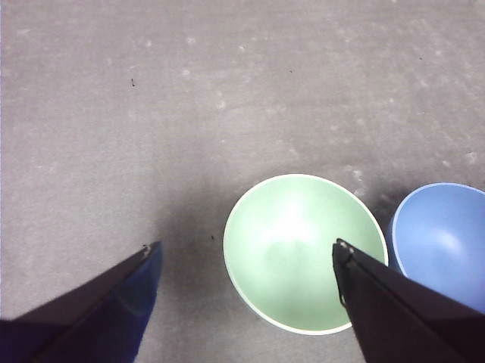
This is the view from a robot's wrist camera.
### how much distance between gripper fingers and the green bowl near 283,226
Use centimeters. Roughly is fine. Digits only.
26

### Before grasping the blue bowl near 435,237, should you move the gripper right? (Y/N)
Y

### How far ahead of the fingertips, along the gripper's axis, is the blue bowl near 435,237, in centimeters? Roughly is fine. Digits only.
24

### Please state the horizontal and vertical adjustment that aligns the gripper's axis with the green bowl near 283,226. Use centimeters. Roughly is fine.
4 to the right, then 11 down

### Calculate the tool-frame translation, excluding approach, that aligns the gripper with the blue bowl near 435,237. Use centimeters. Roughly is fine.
22 to the right, then 13 down

